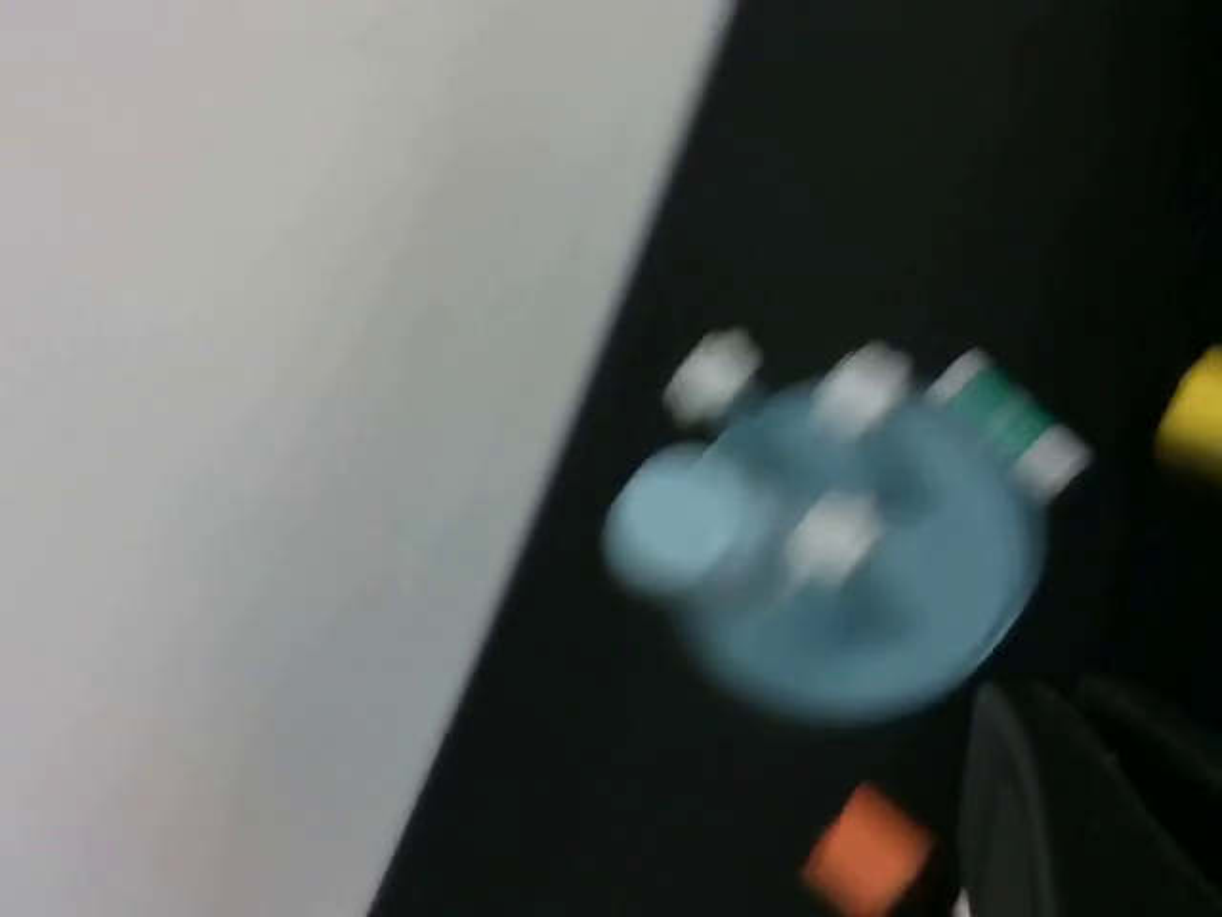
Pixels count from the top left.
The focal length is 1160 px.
[request] So how long's the white cap seen at (x=715, y=373) in m?
[reply] It measures roughly 0.070 meters.
